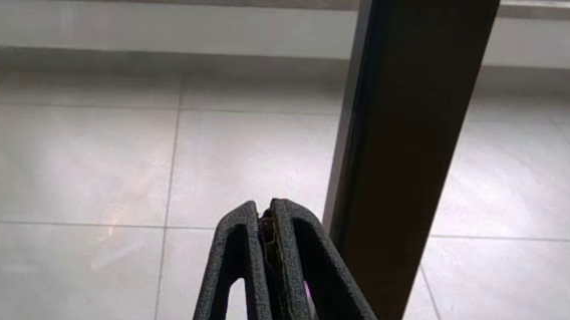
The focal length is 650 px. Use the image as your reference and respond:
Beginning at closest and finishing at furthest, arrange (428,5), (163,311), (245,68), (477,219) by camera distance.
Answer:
(428,5)
(163,311)
(477,219)
(245,68)

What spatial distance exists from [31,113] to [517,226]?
4.555ft

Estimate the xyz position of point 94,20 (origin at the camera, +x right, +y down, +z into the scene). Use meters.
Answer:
(-0.629, -0.452, 2.129)

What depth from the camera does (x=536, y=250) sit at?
1634mm

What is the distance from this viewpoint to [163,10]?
2137 mm

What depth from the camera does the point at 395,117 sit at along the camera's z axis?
1.967 feet

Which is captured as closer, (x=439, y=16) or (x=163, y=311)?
(x=439, y=16)

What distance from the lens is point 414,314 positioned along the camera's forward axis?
4.611ft

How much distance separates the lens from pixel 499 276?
5.039ft

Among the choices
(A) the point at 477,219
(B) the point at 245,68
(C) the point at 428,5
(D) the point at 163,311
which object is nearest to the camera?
(C) the point at 428,5

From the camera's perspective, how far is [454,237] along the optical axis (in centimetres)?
164.2

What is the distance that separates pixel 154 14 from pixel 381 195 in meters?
1.665

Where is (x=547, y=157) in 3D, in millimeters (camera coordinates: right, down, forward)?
(740, 0, 1975)

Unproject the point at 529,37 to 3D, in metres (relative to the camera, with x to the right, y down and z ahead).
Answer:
(0.778, -0.389, 2.281)

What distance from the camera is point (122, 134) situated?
1.868m

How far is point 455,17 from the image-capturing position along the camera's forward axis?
1.805 ft

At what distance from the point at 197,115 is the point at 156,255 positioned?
615 millimetres

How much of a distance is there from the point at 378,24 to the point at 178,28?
169.2 cm

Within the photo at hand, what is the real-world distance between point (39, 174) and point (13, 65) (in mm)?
608

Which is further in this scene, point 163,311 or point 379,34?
point 163,311

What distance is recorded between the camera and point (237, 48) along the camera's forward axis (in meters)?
2.229

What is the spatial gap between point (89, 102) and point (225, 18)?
20.71 inches

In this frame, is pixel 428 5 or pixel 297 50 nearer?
pixel 428 5
